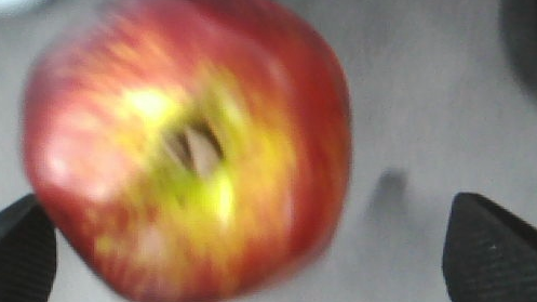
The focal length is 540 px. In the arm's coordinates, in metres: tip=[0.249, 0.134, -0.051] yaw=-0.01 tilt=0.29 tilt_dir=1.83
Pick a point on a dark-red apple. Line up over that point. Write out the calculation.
Dark-red apple: pixel (188, 143)
Spot straight below the gripper: (249, 235)
Offset right in the image: about -0.010 m
Offset up in the image: about 0.024 m
Image right, in the arm's axes = (cos(yaw), sin(yaw)) = (cos(-0.01), sin(-0.01)) = (1.000, -0.010)
Image up, in the arm's axes = (-sin(yaw), cos(yaw)) = (0.010, 1.000)
Move = offset right * image right + offset up * image up = -0.010 * (1.000, -0.010) + 0.024 * (0.010, 1.000) = (-0.010, 0.024) m
New position = tip + move = (0.249, 0.134) + (-0.010, 0.024) = (0.239, 0.158) m
Distance to move = sqrt((-0.010)^2 + 0.024^2) = 0.026 m
Lined up already (within 0.02 m)? 0.026 >= 0.02, so no
